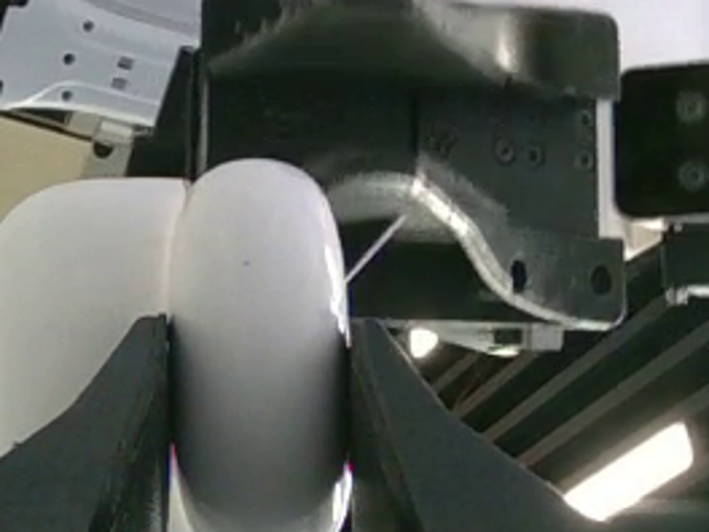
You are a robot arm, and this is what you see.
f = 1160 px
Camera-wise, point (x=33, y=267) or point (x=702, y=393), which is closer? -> Point (x=33, y=267).
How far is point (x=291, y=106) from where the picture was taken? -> ~25.2 cm.
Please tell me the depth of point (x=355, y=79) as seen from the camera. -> ~24.7 cm.
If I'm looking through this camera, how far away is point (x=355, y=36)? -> ~20.7 cm.
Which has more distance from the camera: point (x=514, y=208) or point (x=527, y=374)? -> Point (x=527, y=374).
